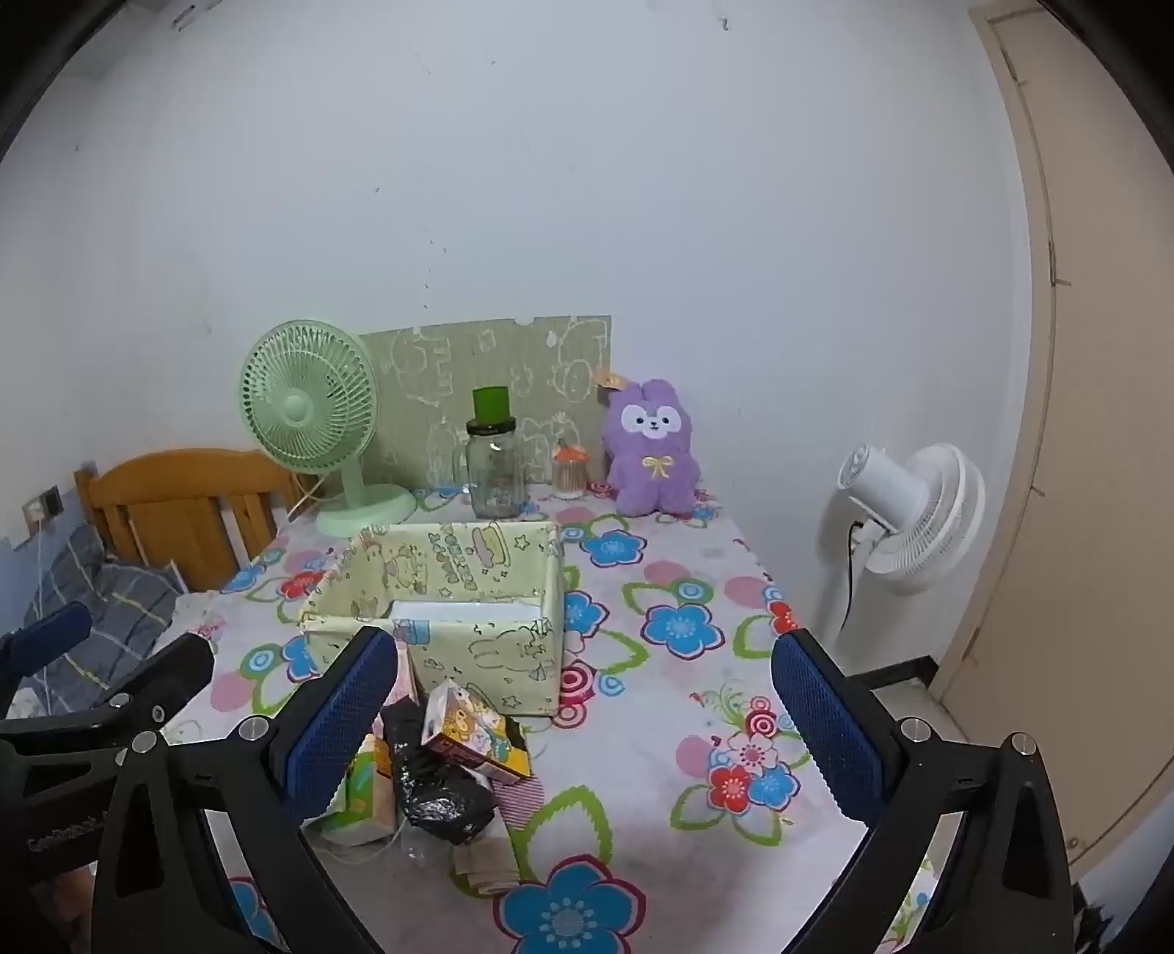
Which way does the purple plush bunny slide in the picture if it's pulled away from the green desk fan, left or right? right
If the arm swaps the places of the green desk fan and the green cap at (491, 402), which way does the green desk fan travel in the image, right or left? right
